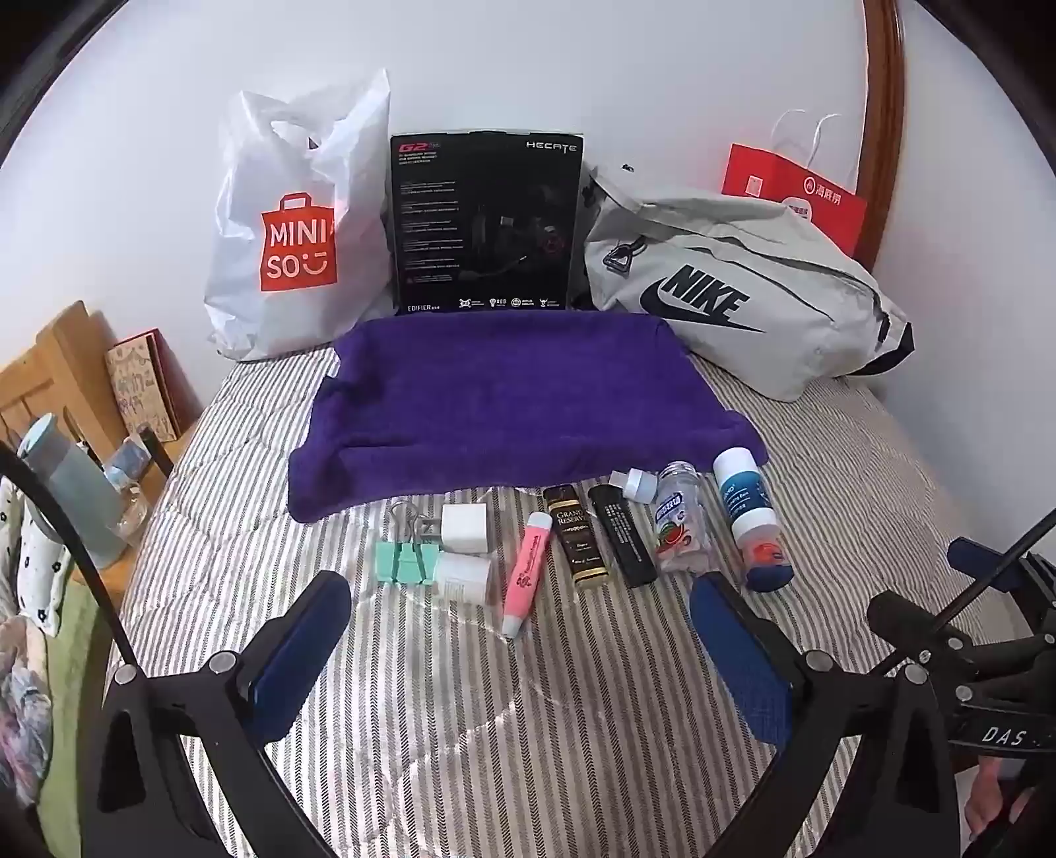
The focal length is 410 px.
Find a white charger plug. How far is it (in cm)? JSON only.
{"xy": [466, 527], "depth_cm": 24.2}
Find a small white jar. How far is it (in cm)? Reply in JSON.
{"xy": [466, 579], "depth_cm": 21.5}
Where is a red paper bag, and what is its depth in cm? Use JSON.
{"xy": [798, 193], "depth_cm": 35.4}
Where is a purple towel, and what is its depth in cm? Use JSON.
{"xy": [521, 404], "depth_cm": 35.3}
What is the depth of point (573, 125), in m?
0.380
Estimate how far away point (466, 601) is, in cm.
21.8
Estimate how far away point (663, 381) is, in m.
0.392
